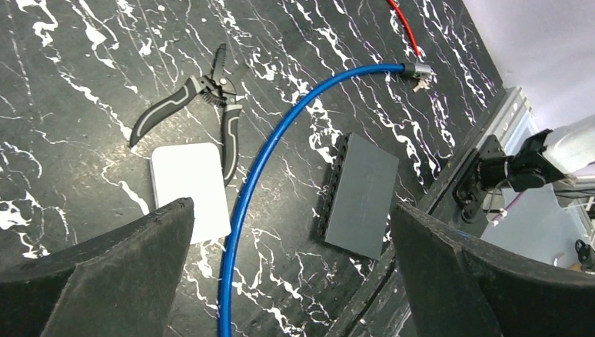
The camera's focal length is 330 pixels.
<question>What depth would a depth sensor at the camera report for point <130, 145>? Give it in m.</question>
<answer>Looks like 0.34 m.</answer>
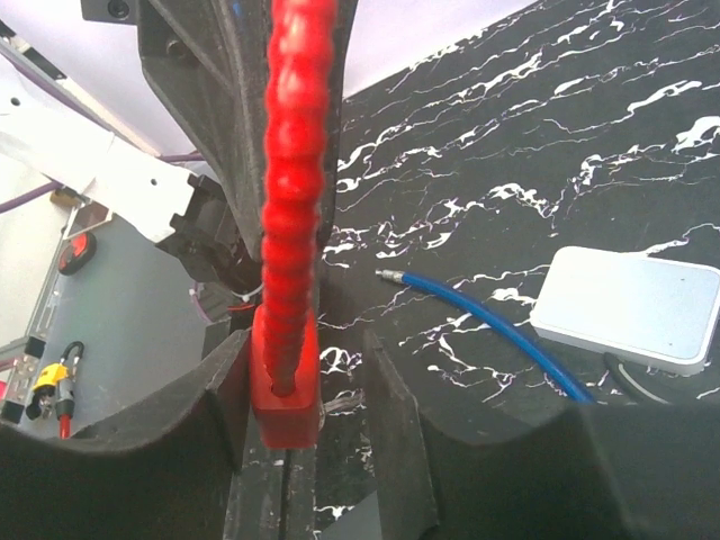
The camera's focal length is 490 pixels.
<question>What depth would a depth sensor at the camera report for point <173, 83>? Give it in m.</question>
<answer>Looks like 0.14 m.</answer>
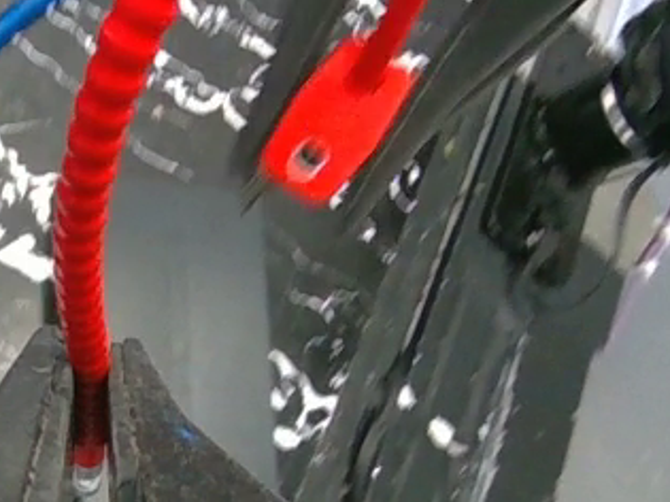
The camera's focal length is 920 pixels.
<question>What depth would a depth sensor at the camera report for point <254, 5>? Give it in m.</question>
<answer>Looks like 0.54 m.</answer>
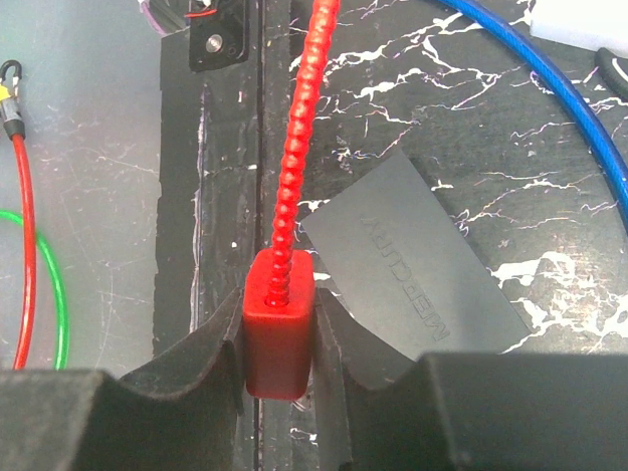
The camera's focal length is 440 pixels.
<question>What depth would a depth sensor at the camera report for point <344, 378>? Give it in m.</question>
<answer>Looks like 0.07 m.</answer>
